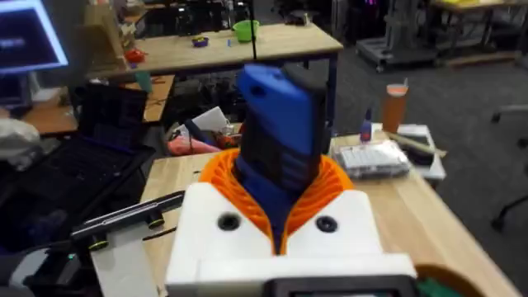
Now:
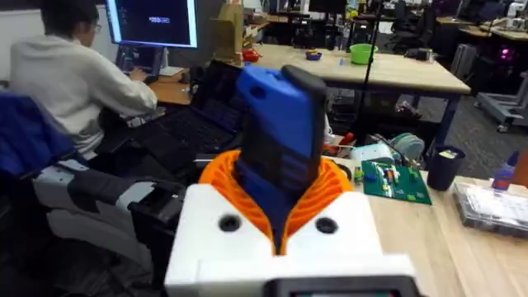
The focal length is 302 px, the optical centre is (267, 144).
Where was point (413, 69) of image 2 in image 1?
[295, 36]
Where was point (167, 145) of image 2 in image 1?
[62, 186]
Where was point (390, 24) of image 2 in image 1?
out of view
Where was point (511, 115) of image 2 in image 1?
[384, 57]
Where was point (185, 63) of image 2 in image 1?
[60, 80]
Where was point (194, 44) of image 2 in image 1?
[63, 61]
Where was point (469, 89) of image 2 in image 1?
[343, 46]
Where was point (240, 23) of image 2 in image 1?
[112, 24]
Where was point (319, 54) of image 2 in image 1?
[206, 39]
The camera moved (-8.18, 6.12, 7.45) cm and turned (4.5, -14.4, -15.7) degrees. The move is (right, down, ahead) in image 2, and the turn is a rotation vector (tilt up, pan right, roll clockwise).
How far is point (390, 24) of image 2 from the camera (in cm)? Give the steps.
Same point in image 1: out of view, so can't triangulate
Depth: about 649.3 cm
